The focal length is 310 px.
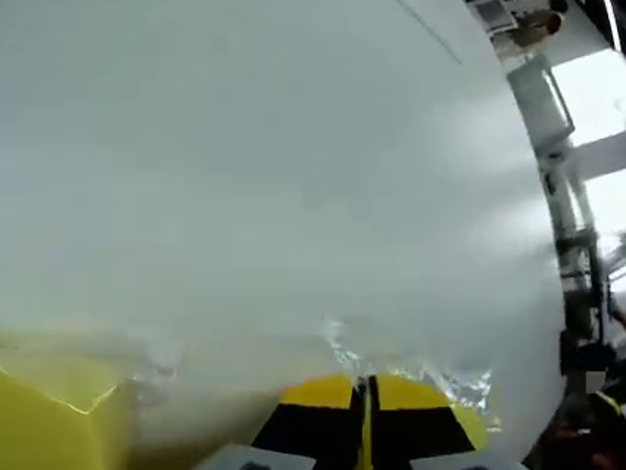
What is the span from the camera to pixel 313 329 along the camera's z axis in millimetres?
127

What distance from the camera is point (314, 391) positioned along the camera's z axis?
9.8 centimetres

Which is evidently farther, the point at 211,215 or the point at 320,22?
the point at 320,22

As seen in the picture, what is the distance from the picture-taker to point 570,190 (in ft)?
5.420

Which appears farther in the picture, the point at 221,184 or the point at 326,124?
the point at 326,124

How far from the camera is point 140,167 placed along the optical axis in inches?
3.83

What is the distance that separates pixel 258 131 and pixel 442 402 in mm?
128

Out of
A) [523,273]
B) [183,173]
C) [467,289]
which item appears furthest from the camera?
[523,273]

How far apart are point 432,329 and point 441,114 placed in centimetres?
20.5

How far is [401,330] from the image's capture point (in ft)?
0.527

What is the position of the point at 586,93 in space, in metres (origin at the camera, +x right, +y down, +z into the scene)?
(4.117, -2.237, 3.040)

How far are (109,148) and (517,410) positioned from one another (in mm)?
403

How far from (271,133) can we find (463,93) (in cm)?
32.4

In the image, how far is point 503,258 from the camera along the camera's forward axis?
0.946 feet

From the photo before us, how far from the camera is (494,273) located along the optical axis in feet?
0.867

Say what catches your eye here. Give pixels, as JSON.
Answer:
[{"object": "yellow block", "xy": [18, 419]}]

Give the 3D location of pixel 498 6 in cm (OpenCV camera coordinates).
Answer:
(158.8, -212.2, 190.1)

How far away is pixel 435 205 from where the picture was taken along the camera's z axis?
0.708 ft
